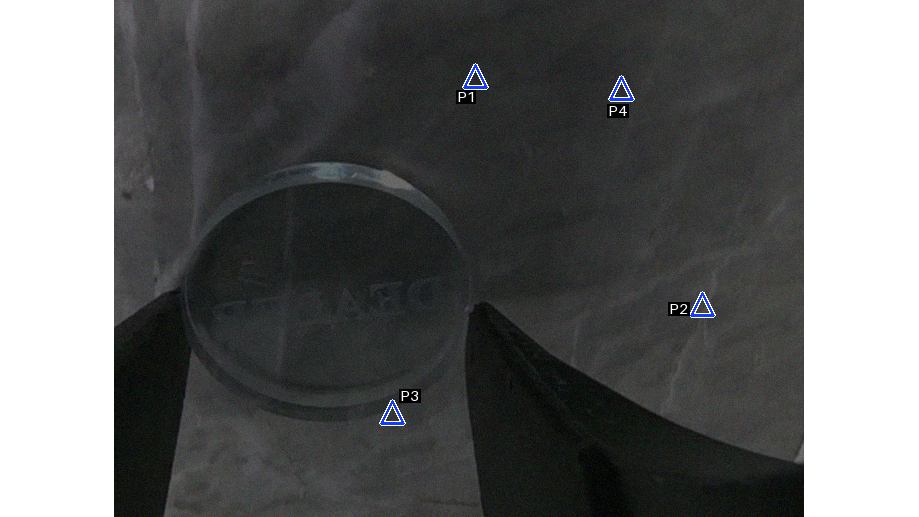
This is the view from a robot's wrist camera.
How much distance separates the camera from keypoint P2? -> ~175 mm
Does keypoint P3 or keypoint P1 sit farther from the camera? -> keypoint P3
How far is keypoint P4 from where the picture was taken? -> ~140 mm
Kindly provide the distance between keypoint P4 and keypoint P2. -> ~63 mm
